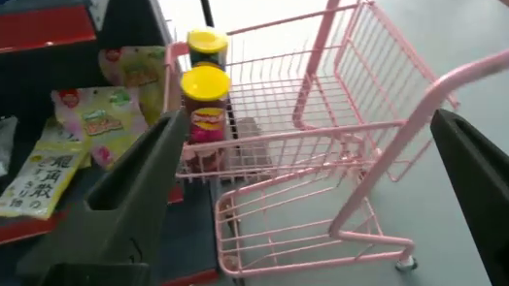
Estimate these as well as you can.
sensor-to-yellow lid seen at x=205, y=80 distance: 44.7 centimeters
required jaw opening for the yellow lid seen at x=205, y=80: 6.6 centimeters
